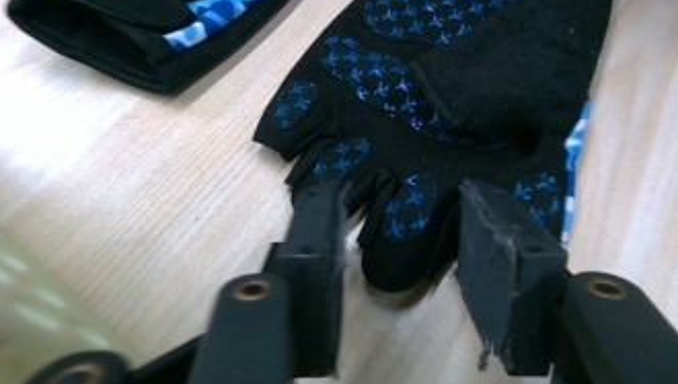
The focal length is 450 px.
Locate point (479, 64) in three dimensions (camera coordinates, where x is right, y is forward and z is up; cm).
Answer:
(3.9, 12.0, 3.5)

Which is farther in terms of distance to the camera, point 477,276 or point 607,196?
point 607,196

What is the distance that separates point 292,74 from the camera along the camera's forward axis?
13.9cm

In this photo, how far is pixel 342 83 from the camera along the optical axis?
0.132m

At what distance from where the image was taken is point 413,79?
0.126m

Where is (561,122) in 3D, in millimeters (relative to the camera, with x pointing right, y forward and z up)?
(56, 109, 18)

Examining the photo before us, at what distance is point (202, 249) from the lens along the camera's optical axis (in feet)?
0.413

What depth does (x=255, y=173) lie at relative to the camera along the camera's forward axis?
0.135 m

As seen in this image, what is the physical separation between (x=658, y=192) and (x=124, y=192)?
152 mm

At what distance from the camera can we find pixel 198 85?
0.154 meters

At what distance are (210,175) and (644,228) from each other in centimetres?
12.1

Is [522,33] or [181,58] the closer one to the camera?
[522,33]

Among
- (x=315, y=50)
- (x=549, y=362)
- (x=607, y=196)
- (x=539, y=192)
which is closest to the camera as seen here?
(x=549, y=362)

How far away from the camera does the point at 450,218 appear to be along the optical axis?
0.353 feet

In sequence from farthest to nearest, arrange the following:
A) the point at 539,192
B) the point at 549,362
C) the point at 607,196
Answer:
the point at 607,196
the point at 539,192
the point at 549,362

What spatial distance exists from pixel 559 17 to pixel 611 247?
0.067 metres

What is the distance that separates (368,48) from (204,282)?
0.083 m

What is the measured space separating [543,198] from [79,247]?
0.125 meters

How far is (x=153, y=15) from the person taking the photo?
14.8 cm

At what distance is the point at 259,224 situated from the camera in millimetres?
127

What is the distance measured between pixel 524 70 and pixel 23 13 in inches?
6.36

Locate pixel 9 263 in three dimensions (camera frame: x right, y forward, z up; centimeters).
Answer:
(-9.3, 13.2, -2.0)

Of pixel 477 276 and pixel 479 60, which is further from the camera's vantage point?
pixel 479 60
